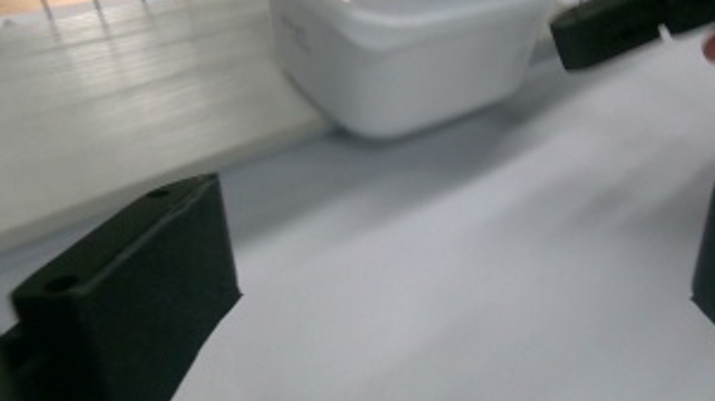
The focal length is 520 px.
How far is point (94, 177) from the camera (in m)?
0.210
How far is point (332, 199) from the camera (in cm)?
23.9
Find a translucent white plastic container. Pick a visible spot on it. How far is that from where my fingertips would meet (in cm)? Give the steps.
Where the fingertips would meet: pixel (475, 221), depth ≈ 11.2 cm
Translucent white plastic container: pixel (408, 3), depth ≈ 21.0 cm
Forward = object depth - fingertip depth = 21.0 - 11.2 = 9.8 cm
Right of the fingertips ≈ -1.8 cm
Down from the fingertips ≈ -8.7 cm
Total distance = √(forward² + right² + down²) = √(9.8² + (-1.8)² + (-8.7)²) = 13.2 cm
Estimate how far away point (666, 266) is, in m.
0.236
